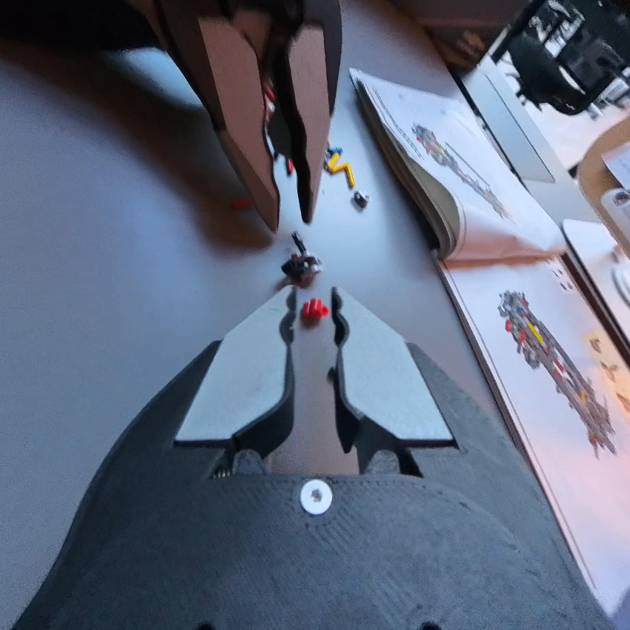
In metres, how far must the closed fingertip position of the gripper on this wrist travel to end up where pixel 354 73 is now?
0.319

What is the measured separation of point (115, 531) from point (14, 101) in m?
0.258

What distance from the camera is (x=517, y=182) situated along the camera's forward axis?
13.21 inches

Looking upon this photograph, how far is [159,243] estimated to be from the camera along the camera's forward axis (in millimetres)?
164

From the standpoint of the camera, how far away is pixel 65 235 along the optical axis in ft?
0.485

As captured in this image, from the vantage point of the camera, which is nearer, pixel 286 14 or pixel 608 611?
pixel 286 14

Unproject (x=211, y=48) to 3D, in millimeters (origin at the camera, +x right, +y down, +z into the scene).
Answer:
(-49, -126, 124)

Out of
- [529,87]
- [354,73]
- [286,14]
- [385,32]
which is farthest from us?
[529,87]

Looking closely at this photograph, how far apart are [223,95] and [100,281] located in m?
0.118

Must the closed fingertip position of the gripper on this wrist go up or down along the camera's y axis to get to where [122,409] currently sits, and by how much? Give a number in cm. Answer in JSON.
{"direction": "down", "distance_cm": 6.0}

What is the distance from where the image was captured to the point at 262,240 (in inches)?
7.52

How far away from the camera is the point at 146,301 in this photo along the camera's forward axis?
5.89 inches

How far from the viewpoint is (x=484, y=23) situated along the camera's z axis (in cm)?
43.9

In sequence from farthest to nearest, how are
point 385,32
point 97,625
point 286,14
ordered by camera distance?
point 385,32, point 286,14, point 97,625

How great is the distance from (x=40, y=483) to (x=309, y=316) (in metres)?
0.148

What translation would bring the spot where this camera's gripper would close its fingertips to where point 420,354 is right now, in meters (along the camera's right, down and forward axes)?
(0.036, 0.028, -0.063)

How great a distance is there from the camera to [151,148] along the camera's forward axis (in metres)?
0.188

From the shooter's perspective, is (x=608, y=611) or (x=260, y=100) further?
(x=608, y=611)

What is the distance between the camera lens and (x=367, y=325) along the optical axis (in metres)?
0.104

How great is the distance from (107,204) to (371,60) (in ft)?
1.273

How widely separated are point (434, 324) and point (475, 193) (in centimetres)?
15.5

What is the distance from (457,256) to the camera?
237 millimetres

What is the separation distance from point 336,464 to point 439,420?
103 millimetres

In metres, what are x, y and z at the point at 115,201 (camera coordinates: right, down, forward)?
(-0.124, -0.070, 0.164)

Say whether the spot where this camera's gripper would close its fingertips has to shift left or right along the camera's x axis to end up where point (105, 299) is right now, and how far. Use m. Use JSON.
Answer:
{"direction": "left", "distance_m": 0.113}

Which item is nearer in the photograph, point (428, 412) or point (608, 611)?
point (428, 412)

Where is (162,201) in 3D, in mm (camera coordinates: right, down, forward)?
(-101, -76, 176)
